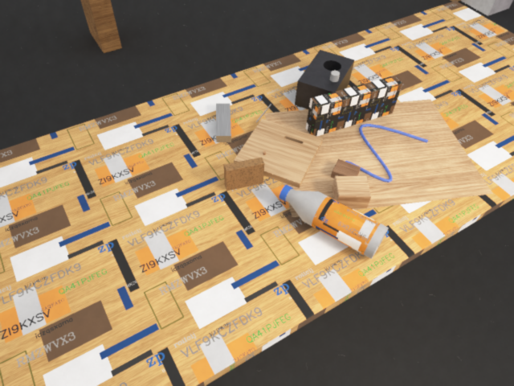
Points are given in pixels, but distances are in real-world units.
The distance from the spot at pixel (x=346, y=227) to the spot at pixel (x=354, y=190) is 0.10 meters.
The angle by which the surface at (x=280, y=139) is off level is 1 degree.
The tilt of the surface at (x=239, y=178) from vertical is 0 degrees.
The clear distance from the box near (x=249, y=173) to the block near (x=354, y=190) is 0.14 meters.
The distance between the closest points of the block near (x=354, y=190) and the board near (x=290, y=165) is 0.06 meters.
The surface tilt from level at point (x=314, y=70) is 0 degrees.
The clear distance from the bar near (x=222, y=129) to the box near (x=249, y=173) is 0.12 meters.
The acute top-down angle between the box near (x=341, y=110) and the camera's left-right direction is 25 degrees.
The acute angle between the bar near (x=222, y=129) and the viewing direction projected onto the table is 6 degrees.
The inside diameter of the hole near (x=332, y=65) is 0.04 meters.
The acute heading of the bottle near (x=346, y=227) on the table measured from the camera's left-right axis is 34 degrees.
